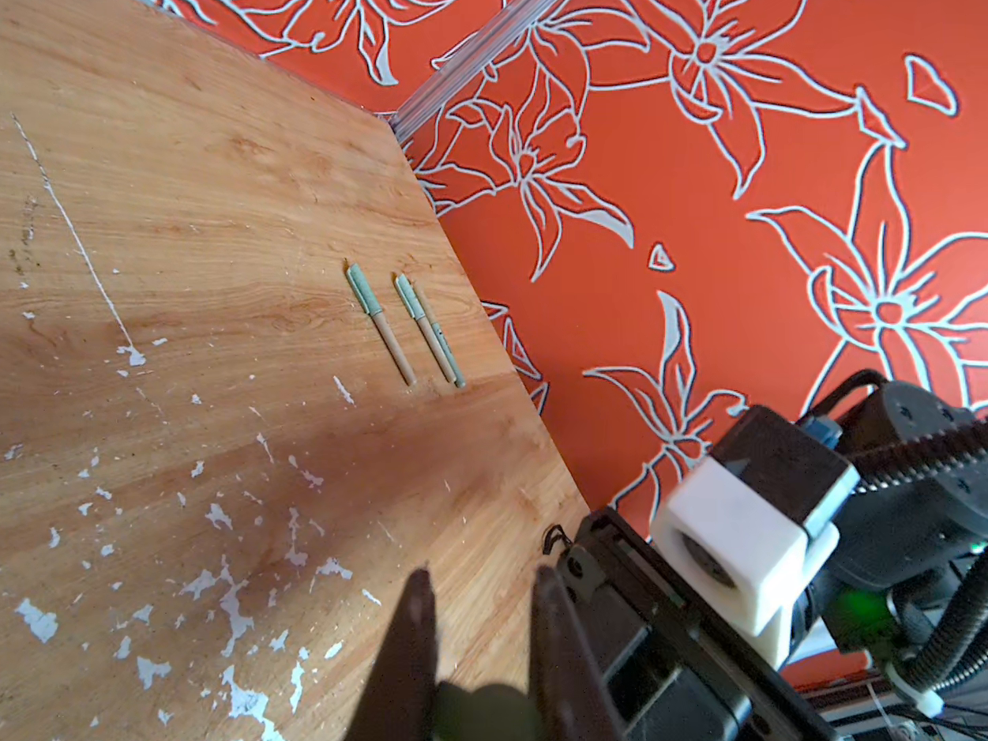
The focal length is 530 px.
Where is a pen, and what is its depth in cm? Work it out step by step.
Location: (352, 270)
Endpoints: (349, 264), (411, 384)
Size in pixels = √((411 - 349)² + (384 - 264)²) = 135 px
Actual size ≈ 13.8 cm
Depth = focal length · actual size / size in pixels = 530 · 13.8 / 135 = 54.2 cm
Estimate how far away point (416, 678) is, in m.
0.073
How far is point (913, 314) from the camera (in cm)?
66.5
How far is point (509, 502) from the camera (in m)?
0.600
